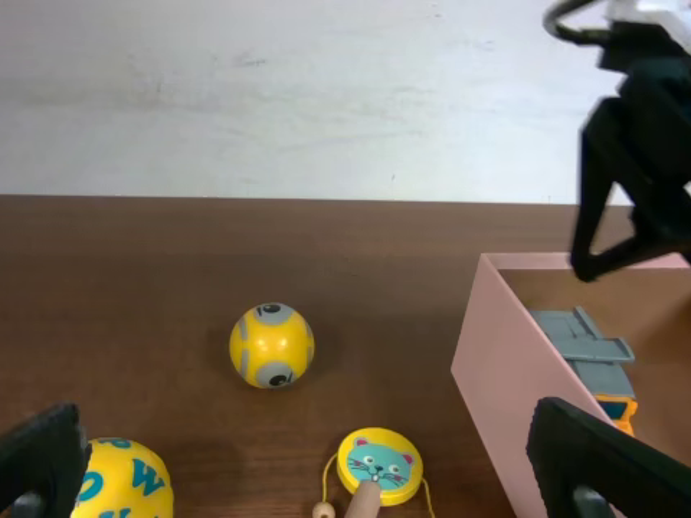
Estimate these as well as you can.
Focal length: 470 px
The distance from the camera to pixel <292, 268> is 472 mm.
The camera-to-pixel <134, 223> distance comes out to 529 mm.
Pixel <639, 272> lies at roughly 312 mm from the camera.
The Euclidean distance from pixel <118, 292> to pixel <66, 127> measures 265 mm.
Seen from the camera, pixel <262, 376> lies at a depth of 307 mm.
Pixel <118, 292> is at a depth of 410 mm.
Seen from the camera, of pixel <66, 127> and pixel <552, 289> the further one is pixel <66, 127>.
